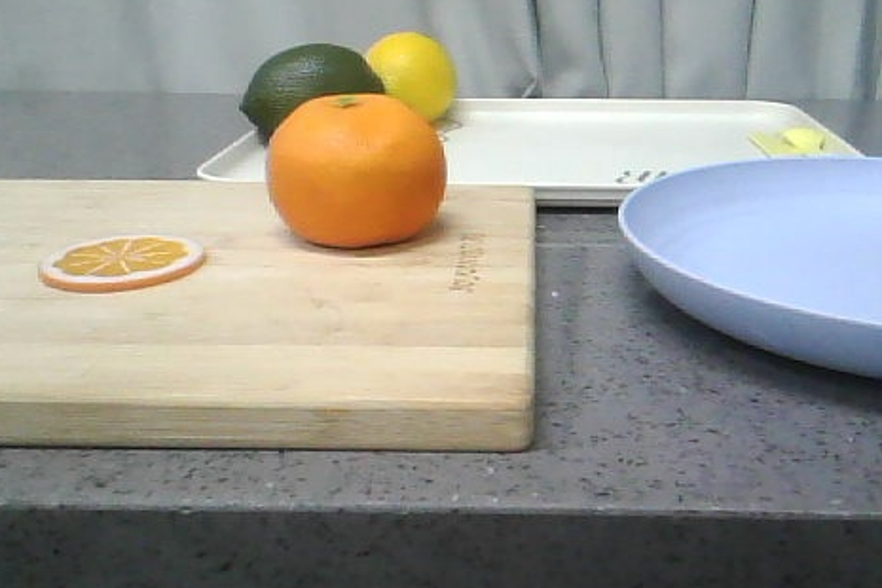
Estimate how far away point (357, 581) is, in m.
0.253
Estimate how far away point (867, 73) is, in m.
0.836
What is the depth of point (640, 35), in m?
0.804
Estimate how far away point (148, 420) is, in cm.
26.4
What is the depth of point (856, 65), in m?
0.833
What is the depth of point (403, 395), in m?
0.263
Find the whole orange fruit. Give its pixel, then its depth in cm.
(346, 171), 35.6 cm
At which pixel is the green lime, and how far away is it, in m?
(291, 76), 0.585 m
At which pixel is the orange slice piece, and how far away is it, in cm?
(99, 264), 35.8 cm
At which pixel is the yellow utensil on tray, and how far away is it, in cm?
(793, 141), 60.4 cm
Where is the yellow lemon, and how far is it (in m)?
(414, 69), 0.641 m
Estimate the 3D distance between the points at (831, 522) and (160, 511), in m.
0.177
